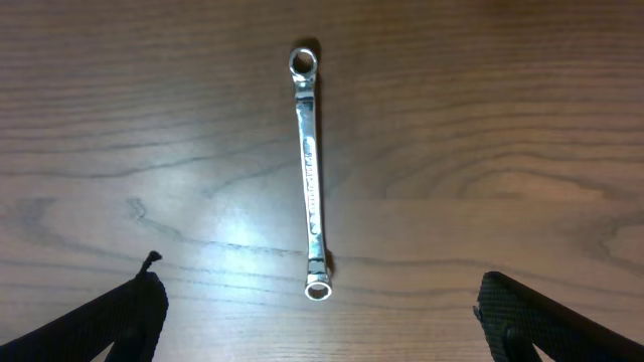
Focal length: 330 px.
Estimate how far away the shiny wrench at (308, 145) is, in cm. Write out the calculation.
Physical size ≈ 16.5 cm
Opposite edges: (302, 47), (318, 300)
Size in the image = √((318 - 302)² + (300 - 47)²) = 254 px
Depth = focal length · physical size / size in the image = 330 · 16.5 / 254 = 21.4 cm
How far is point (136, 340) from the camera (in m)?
0.083
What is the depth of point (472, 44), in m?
0.177
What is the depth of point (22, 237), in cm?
22.3
